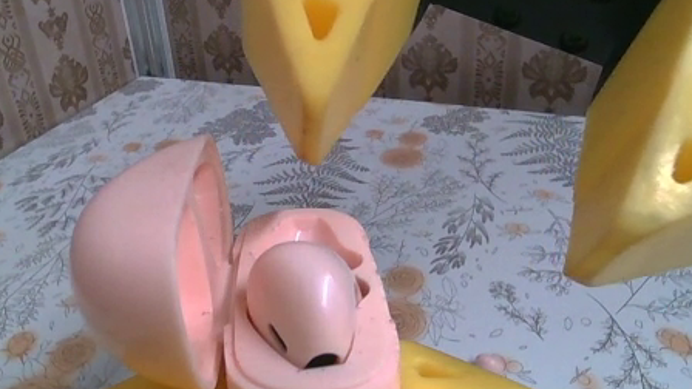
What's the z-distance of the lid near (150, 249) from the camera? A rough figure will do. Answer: Around 6 cm.
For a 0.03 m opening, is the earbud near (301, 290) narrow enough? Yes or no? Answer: Yes.
